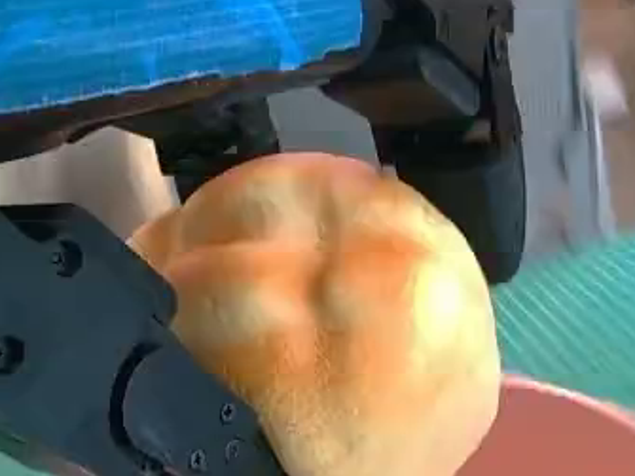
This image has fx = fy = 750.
Distance (the surface at (632, 279), the surface at (537, 148)) (m) ... 0.590
farther object (the surface at (526, 448) | the surface at (198, 440)) ... surface at (526, 448)
depth excess of the surface at (632, 279) over the surface at (12, 101) (m) ... 0.372
the surface at (198, 440) to the surface at (93, 353) straight line (m) ... 0.020
